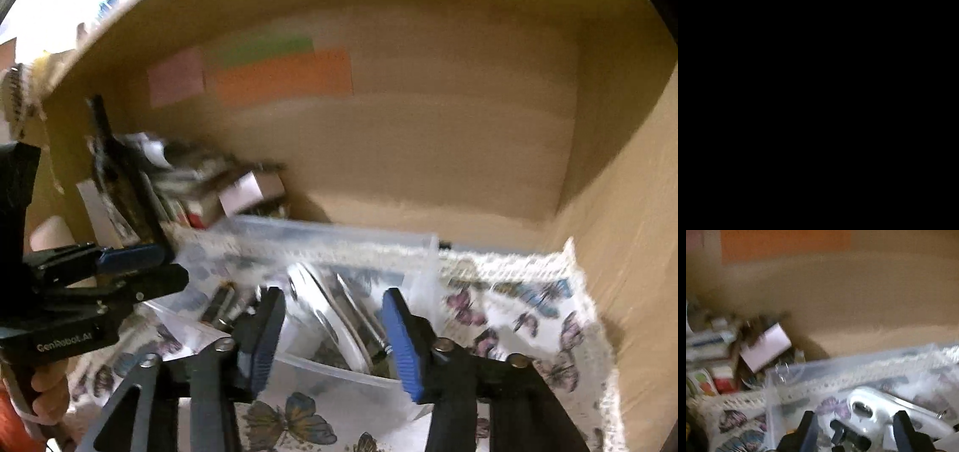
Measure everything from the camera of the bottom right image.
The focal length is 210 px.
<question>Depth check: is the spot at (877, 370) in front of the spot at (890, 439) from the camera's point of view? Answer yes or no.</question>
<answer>no</answer>
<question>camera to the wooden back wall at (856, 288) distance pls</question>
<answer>around 35.5 cm</answer>
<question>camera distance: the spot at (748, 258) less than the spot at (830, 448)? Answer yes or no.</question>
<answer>no</answer>
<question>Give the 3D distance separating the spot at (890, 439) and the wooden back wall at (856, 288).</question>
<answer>around 25.2 cm</answer>
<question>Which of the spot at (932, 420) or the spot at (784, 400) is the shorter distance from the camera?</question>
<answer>the spot at (932, 420)</answer>
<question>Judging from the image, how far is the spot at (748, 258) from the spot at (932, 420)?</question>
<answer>around 34.8 cm</answer>
